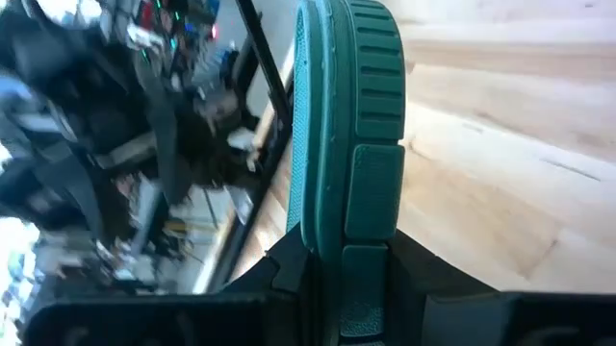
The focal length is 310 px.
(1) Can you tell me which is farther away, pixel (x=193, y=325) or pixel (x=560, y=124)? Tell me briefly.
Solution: Looking at pixel (x=193, y=325) and pixel (x=560, y=124), the one further back is pixel (x=560, y=124).
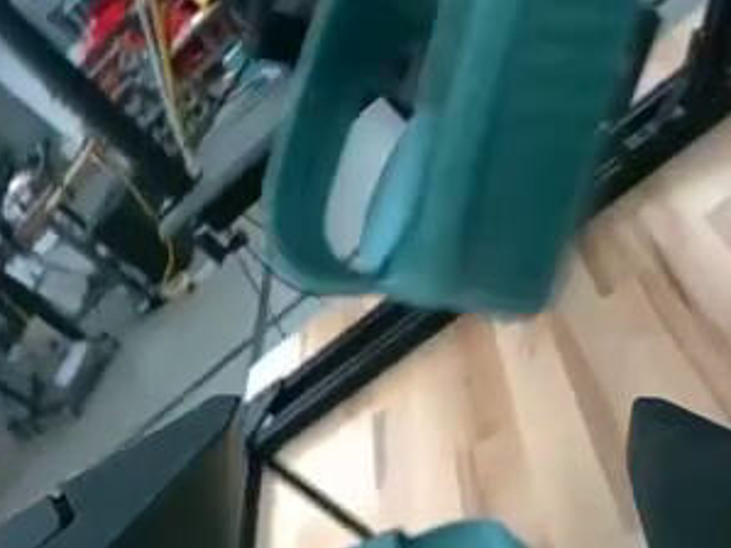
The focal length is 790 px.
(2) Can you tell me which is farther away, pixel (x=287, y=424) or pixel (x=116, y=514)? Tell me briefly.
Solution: Looking at pixel (x=287, y=424) and pixel (x=116, y=514), the one further back is pixel (x=287, y=424).
